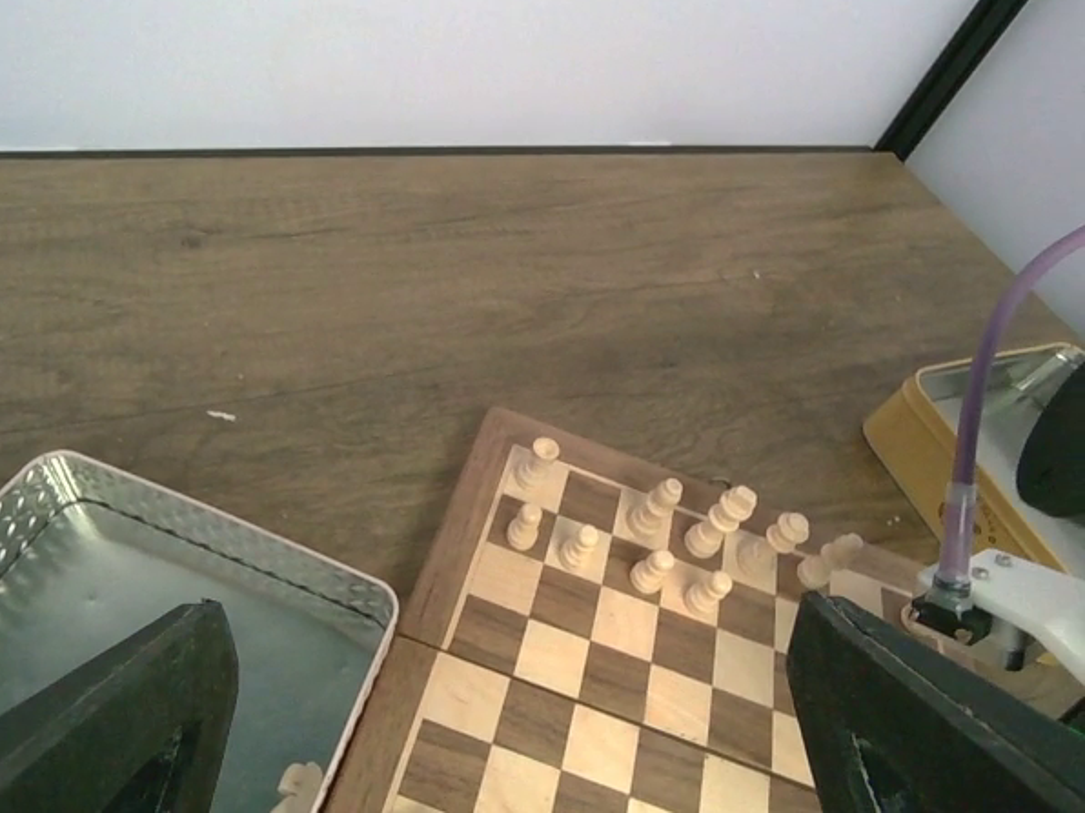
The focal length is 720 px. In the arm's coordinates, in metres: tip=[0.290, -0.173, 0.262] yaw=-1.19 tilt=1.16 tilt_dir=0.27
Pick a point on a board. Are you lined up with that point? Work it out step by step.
Board: pixel (561, 686)
Spot straight below the gripper: below the picture
Offset right in the picture ≈ 0.074 m
Offset up in the picture ≈ 0.069 m
Picture right, in the arm's axes = (cos(yaw), sin(yaw)) = (cos(-1.19), sin(-1.19)) = (0.372, -0.928)
Picture up, in the arm's axes = (-sin(yaw), cos(yaw)) = (0.928, 0.372)
Move = offset right × picture right + offset up × picture up = 0.074 × (0.372, -0.928) + 0.069 × (0.928, 0.372) = (0.092, -0.043) m
Target = tip + move = (0.290, -0.173) + (0.092, -0.043) = (0.382, -0.216) m
Length of the move = √(0.092² + (-0.043)²) = 0.102 m
Lined up (within 0.02 m)? 0.102 ≥ 0.02, so no
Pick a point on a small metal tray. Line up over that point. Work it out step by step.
Small metal tray: pixel (84, 550)
Spot straight below the gripper: below the picture
Offset right in the picture ≈ -0.147 m
Offset up in the picture ≈ 0.121 m
Picture right, in the arm's axes = (cos(yaw), sin(yaw)) = (cos(-1.19), sin(-1.19)) = (0.372, -0.928)
Picture up, in the arm's axes = (-sin(yaw), cos(yaw)) = (0.928, 0.372)
Move = offset right × picture right + offset up × picture up = -0.147 × (0.372, -0.928) + 0.121 × (0.928, 0.372) = (0.058, 0.181) m
Target = tip + move = (0.290, -0.173) + (0.058, 0.181) = (0.348, 0.008) m
Length of the move = √(0.058² + 0.181²) = 0.190 m
Already lined up (within 0.02 m)? 0.190 ≥ 0.02, so no
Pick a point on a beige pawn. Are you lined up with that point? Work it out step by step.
Beige pawn: pixel (650, 572)
Spot straight below the gripper: below the picture
Offset right in the picture ≈ 0.117 m
Offset up in the picture ≈ 0.120 m
Picture right, in the arm's axes = (cos(yaw), sin(yaw)) = (cos(-1.19), sin(-1.19)) = (0.372, -0.928)
Picture up, in the arm's axes = (-sin(yaw), cos(yaw)) = (0.928, 0.372)
Move = offset right × picture right + offset up × picture up = 0.117 × (0.372, -0.928) + 0.120 × (0.928, 0.372) = (0.155, -0.064) m
Target = tip + move = (0.290, -0.173) + (0.155, -0.064) = (0.445, -0.237) m
Length of the move = √(0.155² + (-0.064)²) = 0.168 m
Lined up (within 0.02 m)? 0.168 ≥ 0.02, so no
